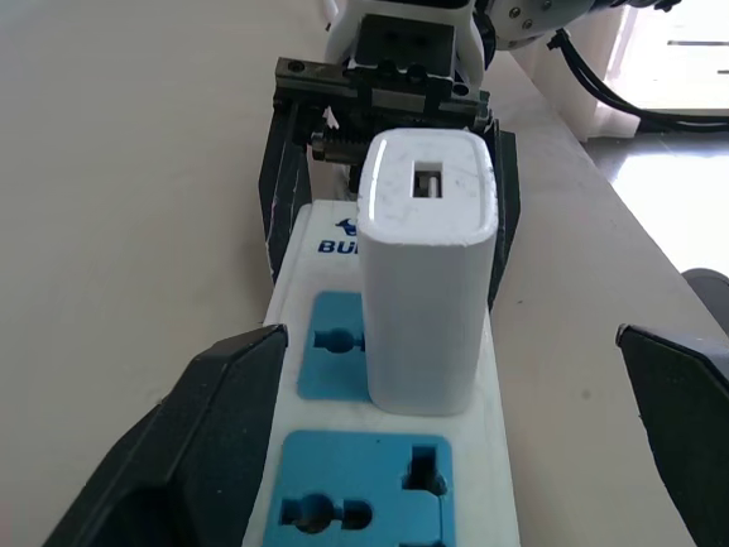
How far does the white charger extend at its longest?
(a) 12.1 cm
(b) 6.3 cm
b
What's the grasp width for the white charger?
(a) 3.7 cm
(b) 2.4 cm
b
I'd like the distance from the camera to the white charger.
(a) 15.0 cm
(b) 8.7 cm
b
